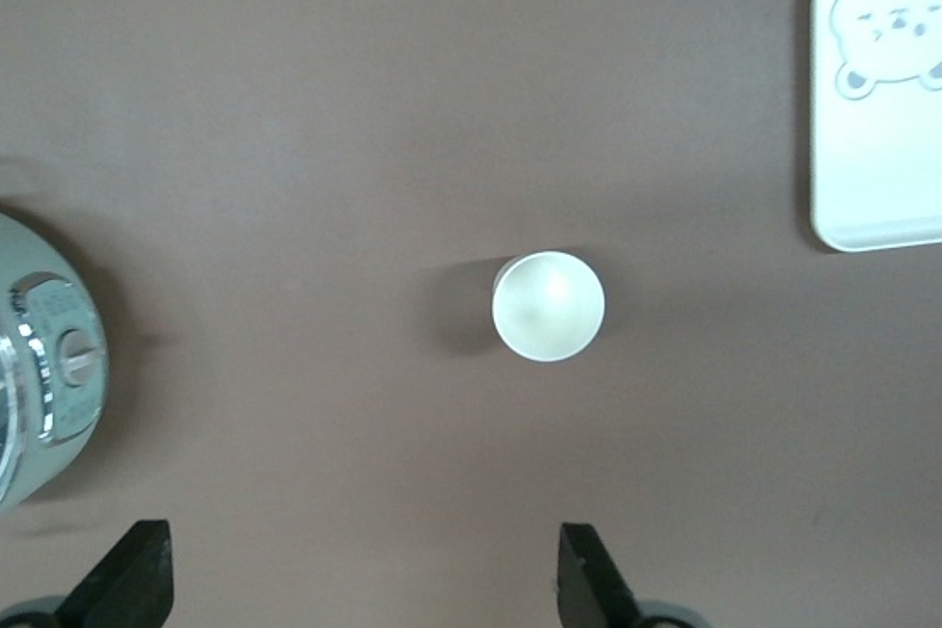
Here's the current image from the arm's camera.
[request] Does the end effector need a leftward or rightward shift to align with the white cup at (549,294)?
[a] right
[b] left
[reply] a
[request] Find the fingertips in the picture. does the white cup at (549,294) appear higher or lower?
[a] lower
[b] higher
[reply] b
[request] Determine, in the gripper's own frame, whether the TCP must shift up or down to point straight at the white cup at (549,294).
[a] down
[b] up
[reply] b
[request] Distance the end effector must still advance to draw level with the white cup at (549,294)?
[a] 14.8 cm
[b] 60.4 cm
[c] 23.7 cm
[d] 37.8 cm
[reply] d
